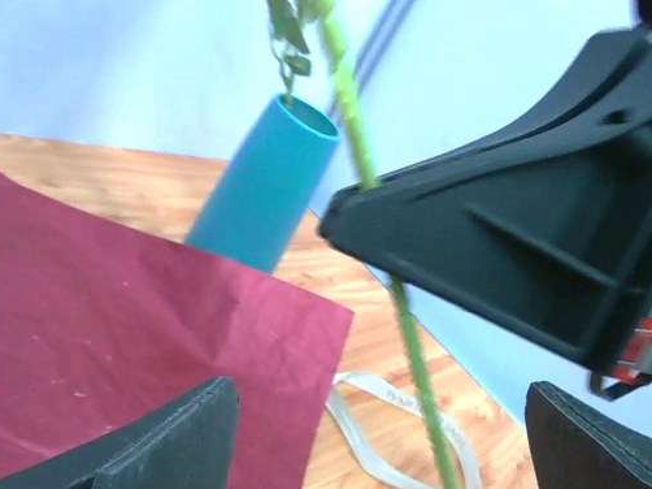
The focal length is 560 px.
Input: How wide does the hand have to open to take the vase (cm)?
Output: Something like 8.0 cm.
Input: How far is it from the vase at (255,208) over to the paper at (25,321) (cm)?
Output: About 21.1 cm, straight-line.
Input: between the paper at (25,321) and the vase which is further from camera
Output: The vase, by depth.
